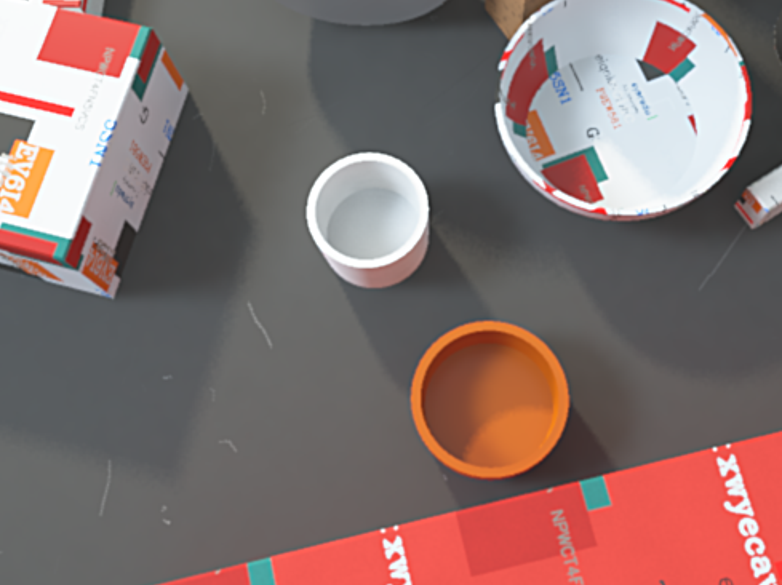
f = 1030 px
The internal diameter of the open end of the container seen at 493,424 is 47 mm.
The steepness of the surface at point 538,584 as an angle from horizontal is 0°.
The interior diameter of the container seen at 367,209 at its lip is 38 mm.
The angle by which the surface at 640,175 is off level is 0°.
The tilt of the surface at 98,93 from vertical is 90°.
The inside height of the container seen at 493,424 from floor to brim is 18 mm.
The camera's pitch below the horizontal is 74°.
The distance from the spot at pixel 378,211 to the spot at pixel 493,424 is 91 mm.
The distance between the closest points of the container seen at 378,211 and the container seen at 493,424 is 30 mm.
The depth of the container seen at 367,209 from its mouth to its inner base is 26 mm.
